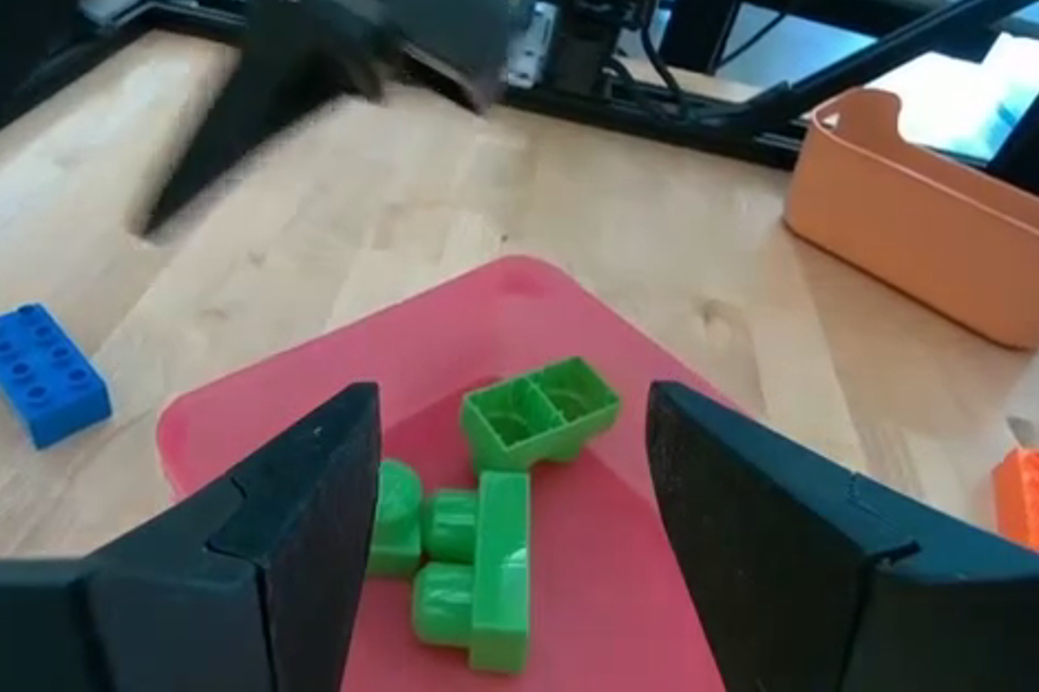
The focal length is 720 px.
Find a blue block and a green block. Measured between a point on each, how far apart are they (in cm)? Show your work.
Blue block: at (51, 385), depth ~ 29.0 cm
Green block: at (533, 416), depth ~ 29.6 cm
Offset across the image ~ 19.7 cm
Depth offset = 29.6 - 29.0 = 0.6 cm
Straight-line distance = sqrt(offset across the image**2 + depth offset**2) = sqrt(19.7**2 + 0.6**2) = 19.7 cm
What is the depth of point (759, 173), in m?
0.578
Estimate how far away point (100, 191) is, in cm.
42.7
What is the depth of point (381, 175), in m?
0.489
